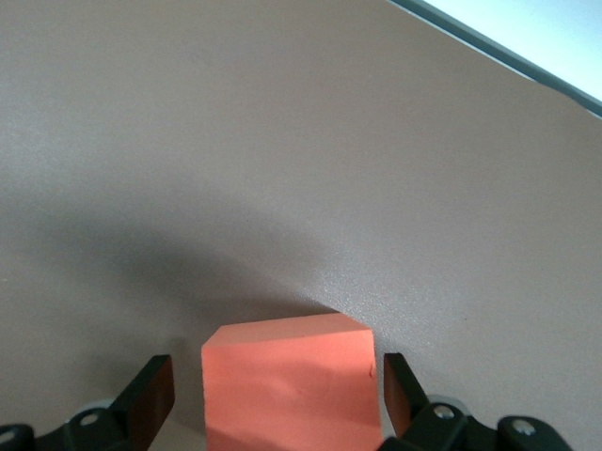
[request] In this image, is the orange block less than 2 inches from the tips of the fingers? True or false?
[reply] True
